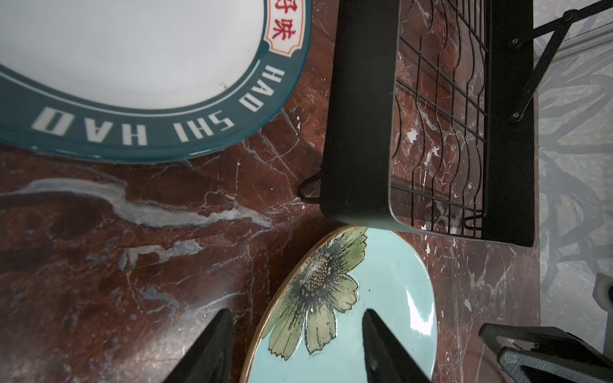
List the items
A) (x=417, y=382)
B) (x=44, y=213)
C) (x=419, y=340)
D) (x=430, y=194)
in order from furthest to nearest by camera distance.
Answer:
(x=430, y=194), (x=419, y=340), (x=44, y=213), (x=417, y=382)

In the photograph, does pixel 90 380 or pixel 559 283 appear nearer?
pixel 90 380

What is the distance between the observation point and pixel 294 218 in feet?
0.541

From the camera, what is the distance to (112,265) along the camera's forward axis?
105 mm

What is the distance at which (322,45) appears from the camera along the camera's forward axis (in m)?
0.186

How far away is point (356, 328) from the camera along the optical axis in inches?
7.33

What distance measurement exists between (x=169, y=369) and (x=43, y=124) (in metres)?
0.119

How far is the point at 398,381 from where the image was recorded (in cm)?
6.3

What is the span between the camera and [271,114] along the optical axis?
0.129 meters

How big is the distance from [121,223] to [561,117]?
0.933 m

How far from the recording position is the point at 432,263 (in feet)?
0.898

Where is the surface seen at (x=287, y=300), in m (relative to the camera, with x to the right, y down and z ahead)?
(-0.012, 0.062, 0.137)

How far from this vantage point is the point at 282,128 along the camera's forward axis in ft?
0.530

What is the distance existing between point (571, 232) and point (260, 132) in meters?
0.802

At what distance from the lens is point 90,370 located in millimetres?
99

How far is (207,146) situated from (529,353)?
11.99 inches

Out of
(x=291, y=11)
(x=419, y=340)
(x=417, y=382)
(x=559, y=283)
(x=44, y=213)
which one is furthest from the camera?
(x=559, y=283)

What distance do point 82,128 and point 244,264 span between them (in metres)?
0.099

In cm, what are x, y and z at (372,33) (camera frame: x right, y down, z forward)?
(3.6, -8.2, 12.8)

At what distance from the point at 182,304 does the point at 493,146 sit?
0.389 metres

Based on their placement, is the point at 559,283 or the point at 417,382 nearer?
the point at 417,382

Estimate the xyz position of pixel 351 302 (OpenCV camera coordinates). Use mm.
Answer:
(35, 83, 182)

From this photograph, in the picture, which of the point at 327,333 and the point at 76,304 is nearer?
the point at 76,304
